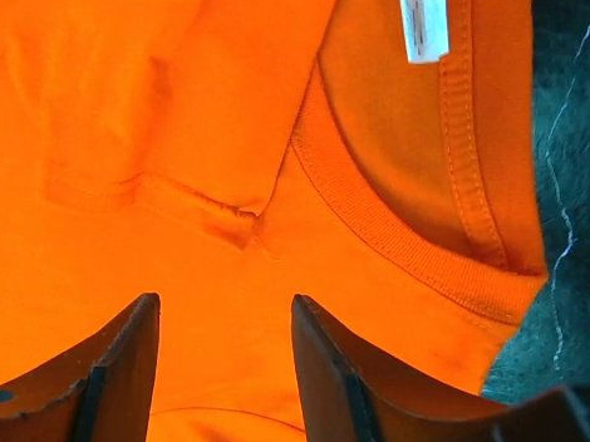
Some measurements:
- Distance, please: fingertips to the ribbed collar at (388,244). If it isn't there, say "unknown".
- 89 millimetres
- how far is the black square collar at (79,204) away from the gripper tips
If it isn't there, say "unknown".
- unknown
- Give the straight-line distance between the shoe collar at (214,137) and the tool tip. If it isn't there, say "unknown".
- unknown
